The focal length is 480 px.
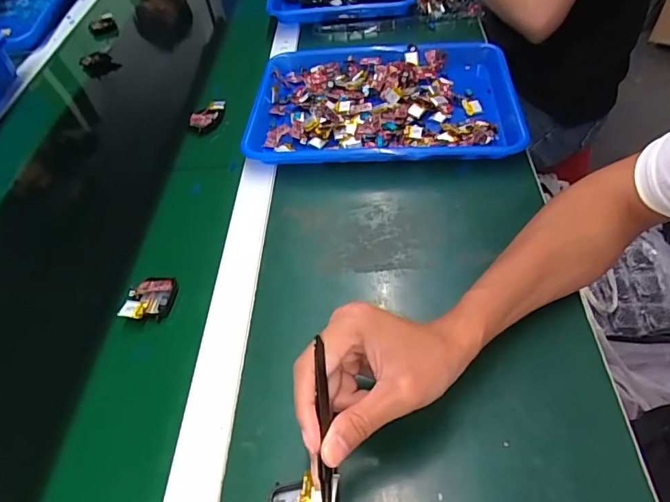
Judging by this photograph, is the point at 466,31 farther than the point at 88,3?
No

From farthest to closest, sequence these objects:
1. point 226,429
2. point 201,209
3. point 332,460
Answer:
point 201,209
point 226,429
point 332,460

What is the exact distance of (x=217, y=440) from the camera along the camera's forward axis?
0.378 metres

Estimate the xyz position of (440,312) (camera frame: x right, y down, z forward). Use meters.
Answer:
(0.096, 0.056, 0.431)

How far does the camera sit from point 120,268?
1657 mm

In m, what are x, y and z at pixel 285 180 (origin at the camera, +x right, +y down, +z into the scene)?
(-0.059, -0.084, 0.574)

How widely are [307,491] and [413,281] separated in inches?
8.44

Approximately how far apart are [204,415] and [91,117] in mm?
2106

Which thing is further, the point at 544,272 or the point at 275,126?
the point at 275,126

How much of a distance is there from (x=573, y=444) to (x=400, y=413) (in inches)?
5.76

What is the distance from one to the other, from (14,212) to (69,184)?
0.576 ft

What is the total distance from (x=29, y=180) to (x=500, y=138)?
4.265 ft

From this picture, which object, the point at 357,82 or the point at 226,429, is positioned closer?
the point at 226,429

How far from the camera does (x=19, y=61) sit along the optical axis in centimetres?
85.4

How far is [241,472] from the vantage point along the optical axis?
1.157 ft

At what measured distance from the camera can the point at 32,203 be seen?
4.555 ft

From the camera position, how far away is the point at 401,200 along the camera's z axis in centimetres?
52.4

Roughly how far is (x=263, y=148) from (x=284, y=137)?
0.034 meters

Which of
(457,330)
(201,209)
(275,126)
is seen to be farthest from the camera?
(275,126)

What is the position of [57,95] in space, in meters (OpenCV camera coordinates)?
(-1.142, -0.641, 2.011)

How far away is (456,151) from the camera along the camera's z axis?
0.530 m

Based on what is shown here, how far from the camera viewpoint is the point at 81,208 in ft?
5.123

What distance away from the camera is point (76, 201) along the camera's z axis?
1.524m
